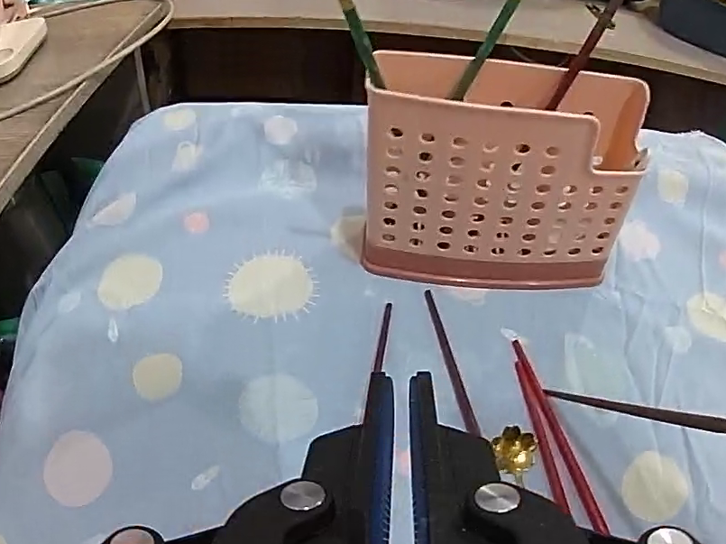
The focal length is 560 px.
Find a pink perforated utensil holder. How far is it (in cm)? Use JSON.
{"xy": [491, 189], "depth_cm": 34.5}
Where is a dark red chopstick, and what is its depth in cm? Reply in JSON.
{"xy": [527, 372], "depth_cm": 34.7}
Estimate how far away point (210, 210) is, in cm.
43.4
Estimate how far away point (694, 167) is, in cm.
49.9
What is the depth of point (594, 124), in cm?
30.7
